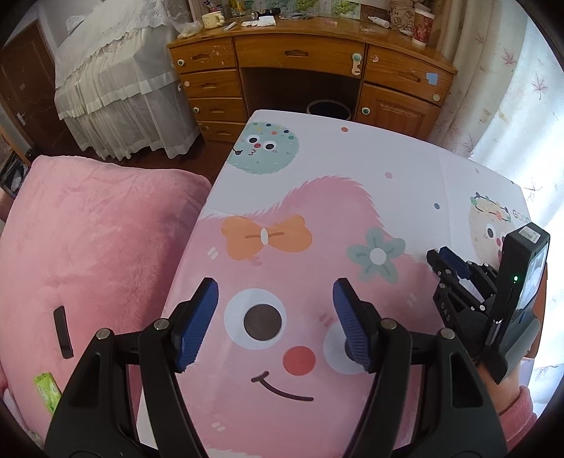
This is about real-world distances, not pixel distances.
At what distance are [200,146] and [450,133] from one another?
1.33m

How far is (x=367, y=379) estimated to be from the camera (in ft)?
0.58

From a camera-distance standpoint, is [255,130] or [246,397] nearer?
[246,397]

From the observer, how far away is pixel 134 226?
0.44 meters

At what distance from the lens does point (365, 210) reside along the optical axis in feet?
0.88

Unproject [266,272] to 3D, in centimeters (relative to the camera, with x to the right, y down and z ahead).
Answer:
(-1.1, 5.7, 24.5)

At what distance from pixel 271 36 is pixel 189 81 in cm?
48.3

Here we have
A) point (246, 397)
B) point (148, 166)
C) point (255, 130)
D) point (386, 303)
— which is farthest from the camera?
point (148, 166)

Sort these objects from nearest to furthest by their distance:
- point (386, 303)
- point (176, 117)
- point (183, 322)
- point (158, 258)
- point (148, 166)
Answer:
1. point (183, 322)
2. point (386, 303)
3. point (158, 258)
4. point (176, 117)
5. point (148, 166)

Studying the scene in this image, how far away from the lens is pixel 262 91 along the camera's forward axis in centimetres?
93.1

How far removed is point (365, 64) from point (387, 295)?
784mm

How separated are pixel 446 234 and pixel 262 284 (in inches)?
10.50

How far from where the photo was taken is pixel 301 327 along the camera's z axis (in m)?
0.21

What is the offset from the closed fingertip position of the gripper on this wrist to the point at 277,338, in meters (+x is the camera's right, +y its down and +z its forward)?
(0.001, 0.090, 0.080)

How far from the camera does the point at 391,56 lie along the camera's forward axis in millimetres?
513

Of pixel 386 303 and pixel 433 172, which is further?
pixel 433 172

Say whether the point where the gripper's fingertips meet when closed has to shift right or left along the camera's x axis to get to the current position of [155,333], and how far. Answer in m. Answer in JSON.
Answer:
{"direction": "left", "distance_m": 0.048}

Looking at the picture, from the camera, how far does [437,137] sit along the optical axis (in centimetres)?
65.4

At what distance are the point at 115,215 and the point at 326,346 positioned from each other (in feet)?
1.85

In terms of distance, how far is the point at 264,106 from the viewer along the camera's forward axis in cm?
101.7

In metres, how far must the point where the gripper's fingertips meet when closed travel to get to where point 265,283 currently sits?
0.11

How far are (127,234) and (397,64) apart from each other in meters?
0.99

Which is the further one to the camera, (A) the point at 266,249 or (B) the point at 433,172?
(B) the point at 433,172

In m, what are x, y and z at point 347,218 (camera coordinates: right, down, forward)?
(0.090, -0.005, 0.266)

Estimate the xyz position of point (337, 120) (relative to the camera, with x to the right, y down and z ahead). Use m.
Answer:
(0.112, -0.187, 0.353)

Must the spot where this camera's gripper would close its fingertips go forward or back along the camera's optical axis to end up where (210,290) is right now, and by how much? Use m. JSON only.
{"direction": "back", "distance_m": 0.020}

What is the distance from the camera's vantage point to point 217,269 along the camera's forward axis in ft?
0.82
